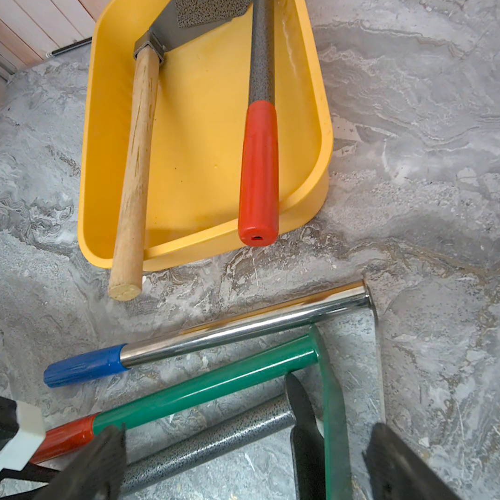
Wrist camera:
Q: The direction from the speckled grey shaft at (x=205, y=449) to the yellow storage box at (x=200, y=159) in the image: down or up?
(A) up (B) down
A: (A) up
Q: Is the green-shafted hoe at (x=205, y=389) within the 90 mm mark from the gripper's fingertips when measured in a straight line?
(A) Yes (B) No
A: (B) No
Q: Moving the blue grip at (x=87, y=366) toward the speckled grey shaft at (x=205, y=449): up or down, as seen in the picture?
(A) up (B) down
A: (B) down
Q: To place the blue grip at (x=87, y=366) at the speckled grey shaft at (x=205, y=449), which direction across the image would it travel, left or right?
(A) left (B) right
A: (B) right
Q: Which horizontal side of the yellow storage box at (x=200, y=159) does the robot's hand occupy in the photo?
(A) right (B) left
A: (A) right
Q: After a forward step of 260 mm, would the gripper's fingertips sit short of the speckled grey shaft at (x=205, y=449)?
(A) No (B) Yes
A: (A) No
